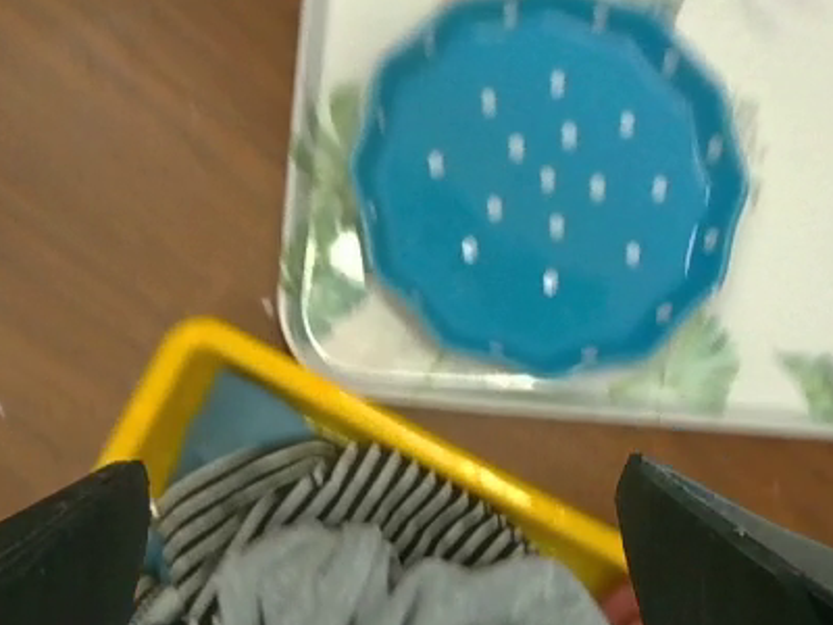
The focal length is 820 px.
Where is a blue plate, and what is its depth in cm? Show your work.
Position in the image: (550, 178)
Edge pixels: (410, 40), (685, 316)
Span in pixels = sqrt((685 - 410)**2 + (316 - 40)**2) = 390 px
True span ~ 19.1 cm
Depth = focal length * true span / span in pixels = 820 * 19.1 / 390 = 40.2 cm
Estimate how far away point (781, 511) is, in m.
0.442
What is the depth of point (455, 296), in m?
0.406
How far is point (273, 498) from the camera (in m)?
0.366
